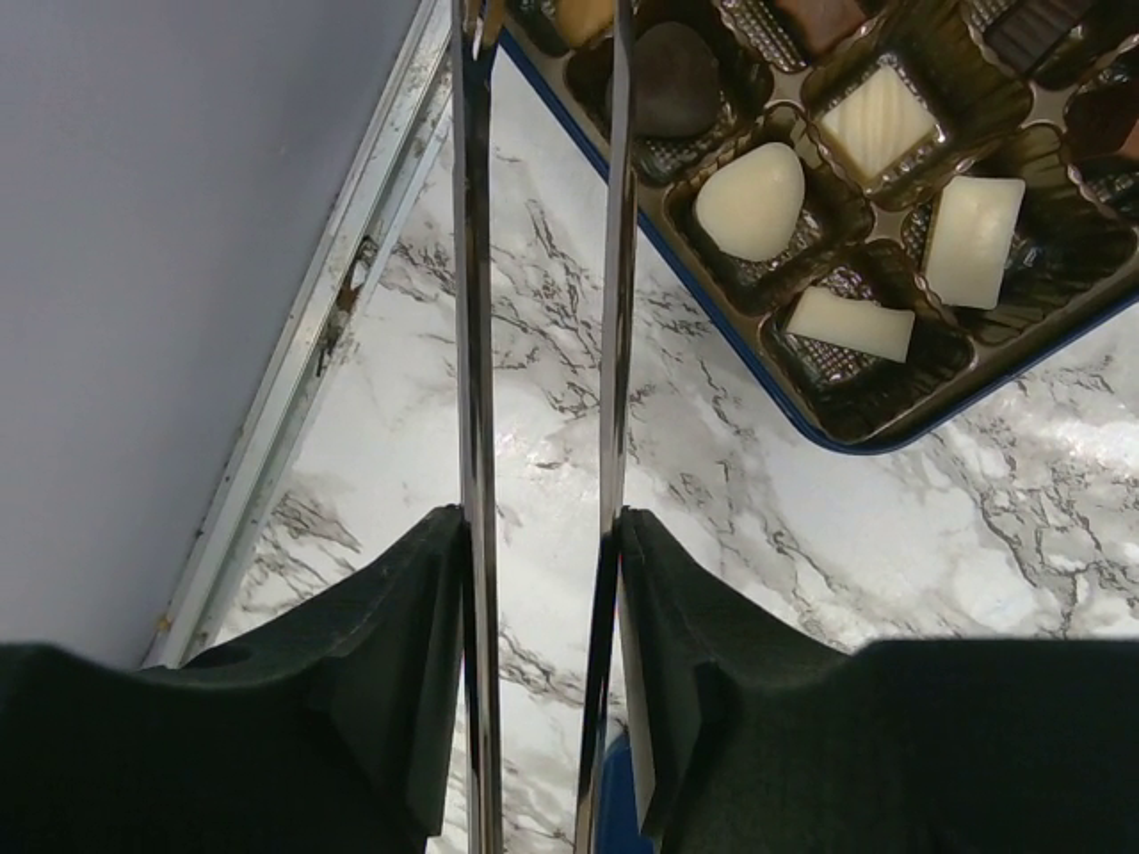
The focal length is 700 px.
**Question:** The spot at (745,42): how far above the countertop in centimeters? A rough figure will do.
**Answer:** 4 cm

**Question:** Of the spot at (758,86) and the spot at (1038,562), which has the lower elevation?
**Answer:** the spot at (1038,562)

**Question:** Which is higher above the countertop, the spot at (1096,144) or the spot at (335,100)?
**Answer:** the spot at (1096,144)

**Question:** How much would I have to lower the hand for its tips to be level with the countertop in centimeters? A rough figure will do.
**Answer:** 11 cm

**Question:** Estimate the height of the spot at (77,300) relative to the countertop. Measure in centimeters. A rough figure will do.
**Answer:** 8 cm

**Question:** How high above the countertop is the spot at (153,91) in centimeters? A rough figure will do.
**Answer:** 7 cm

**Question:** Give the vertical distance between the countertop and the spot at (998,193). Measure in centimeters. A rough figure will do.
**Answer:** 2 cm

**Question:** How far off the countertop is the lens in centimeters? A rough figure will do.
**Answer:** 25 cm

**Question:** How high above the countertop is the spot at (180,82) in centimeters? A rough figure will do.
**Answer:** 7 cm

